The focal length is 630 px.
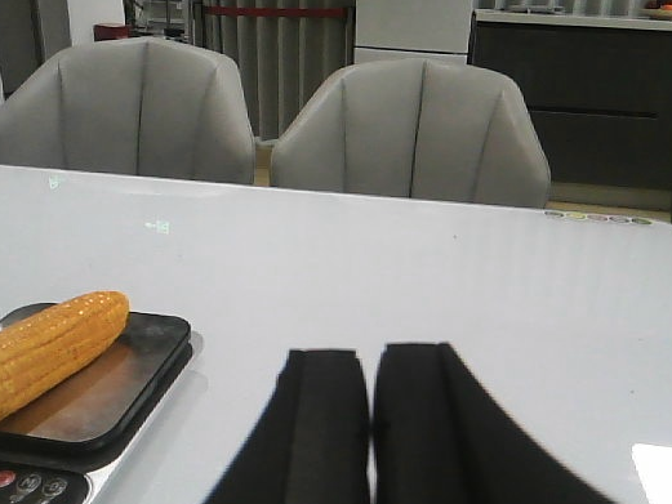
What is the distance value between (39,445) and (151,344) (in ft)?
0.330

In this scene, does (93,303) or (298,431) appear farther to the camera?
(93,303)

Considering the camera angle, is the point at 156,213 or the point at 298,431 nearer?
the point at 298,431

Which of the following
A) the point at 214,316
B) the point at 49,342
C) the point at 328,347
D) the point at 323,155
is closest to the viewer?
the point at 49,342

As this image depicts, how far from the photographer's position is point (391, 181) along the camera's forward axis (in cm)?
117.5

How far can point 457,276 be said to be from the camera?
0.653 m

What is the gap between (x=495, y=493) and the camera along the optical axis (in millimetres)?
78

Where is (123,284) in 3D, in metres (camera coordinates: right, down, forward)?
(-0.202, 0.030, 0.615)

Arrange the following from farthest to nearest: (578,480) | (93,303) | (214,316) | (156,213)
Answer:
(156,213) → (214,316) → (93,303) → (578,480)

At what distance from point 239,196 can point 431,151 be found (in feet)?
1.413

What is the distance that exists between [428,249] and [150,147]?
716 mm

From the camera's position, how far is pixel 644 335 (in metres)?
0.552

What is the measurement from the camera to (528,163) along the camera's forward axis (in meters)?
1.016

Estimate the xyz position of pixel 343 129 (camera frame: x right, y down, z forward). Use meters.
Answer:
(0.014, -0.225, 1.157)

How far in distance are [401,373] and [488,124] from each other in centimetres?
104.4

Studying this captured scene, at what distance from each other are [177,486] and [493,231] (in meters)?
0.520

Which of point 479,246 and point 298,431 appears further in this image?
point 479,246

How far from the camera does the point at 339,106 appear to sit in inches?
45.41

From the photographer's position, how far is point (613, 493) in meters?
0.380

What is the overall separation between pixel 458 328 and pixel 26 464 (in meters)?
0.341

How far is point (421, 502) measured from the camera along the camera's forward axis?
0.273 feet

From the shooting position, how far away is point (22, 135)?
3.777 ft

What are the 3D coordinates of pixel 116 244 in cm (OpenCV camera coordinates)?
(-23.9, -0.9, 70.4)
